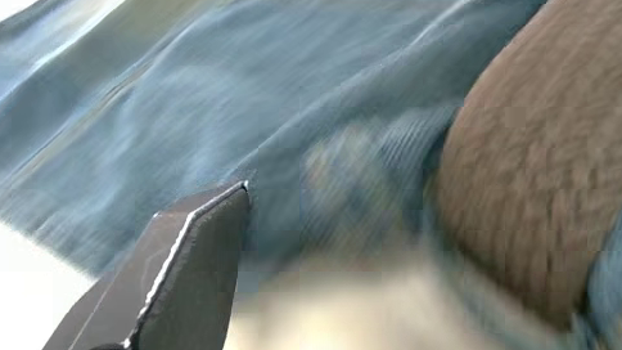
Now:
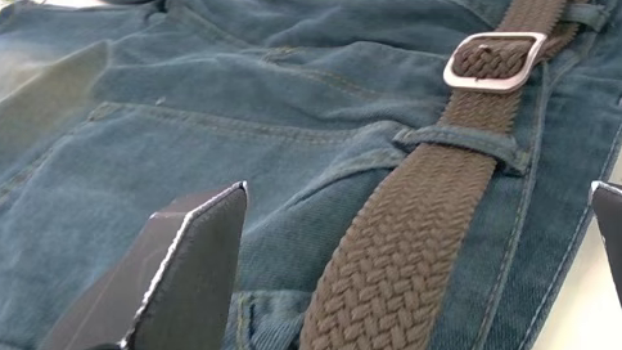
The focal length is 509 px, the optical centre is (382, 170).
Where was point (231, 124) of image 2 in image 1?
out of view
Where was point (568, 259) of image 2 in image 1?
out of view
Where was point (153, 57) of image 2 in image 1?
out of view
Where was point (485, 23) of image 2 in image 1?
out of view
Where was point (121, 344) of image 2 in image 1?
on the gripper
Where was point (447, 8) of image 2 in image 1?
out of view
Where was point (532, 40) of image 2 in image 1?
out of view
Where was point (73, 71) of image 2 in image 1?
out of view
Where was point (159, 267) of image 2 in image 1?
on the gripper
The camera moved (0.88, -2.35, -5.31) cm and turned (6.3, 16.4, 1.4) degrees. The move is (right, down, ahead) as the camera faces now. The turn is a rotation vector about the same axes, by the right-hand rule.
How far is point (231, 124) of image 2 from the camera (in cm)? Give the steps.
Same point in image 1: out of view, so can't triangulate
Estimated depth ≈ 25.2 cm
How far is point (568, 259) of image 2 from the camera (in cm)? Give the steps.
Same point in image 1: out of view, so can't triangulate
Estimated depth ≈ 16.6 cm
